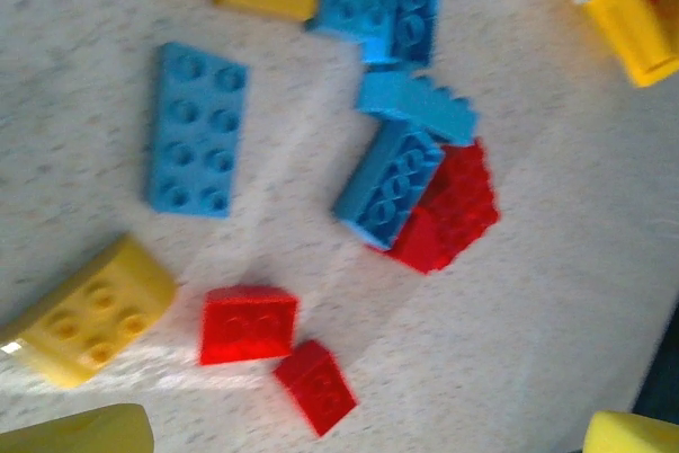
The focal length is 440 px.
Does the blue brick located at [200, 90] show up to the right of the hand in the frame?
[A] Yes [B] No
B

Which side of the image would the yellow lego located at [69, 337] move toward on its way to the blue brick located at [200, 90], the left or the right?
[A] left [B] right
B

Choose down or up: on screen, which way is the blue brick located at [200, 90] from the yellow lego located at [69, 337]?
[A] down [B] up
B

